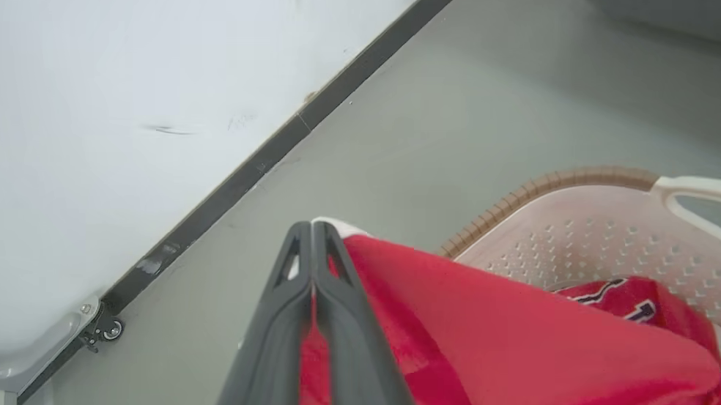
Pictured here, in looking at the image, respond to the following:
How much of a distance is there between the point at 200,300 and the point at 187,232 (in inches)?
5.06

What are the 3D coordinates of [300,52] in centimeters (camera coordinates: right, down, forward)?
(-9.2, -23.3, 54.3)

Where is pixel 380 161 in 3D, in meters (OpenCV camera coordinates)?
(0.029, -0.061, 0.531)

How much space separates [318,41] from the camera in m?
0.55

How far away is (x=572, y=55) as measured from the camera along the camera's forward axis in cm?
49.5

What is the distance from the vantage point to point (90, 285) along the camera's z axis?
1.761ft

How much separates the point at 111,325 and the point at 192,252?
177 mm

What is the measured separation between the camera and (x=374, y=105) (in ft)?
1.96

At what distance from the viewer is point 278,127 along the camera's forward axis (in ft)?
1.94

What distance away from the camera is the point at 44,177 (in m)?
0.42

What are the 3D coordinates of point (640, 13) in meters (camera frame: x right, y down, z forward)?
(0.305, -0.207, 0.407)

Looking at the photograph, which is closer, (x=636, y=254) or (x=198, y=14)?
(x=636, y=254)

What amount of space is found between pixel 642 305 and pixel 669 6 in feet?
0.99

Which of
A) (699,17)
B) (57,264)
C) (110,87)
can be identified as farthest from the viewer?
(57,264)

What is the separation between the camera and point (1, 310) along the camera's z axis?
0.47 meters

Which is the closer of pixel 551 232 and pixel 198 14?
pixel 551 232

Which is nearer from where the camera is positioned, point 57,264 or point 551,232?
point 551,232

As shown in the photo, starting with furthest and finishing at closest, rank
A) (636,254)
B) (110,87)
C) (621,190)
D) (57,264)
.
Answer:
(57,264) > (110,87) > (636,254) > (621,190)

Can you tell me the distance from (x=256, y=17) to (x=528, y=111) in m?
0.39

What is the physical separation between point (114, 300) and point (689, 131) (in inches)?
32.77

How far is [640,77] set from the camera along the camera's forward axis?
44.3 centimetres

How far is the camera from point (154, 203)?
533 millimetres

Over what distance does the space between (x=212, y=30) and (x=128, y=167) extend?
0.23 metres
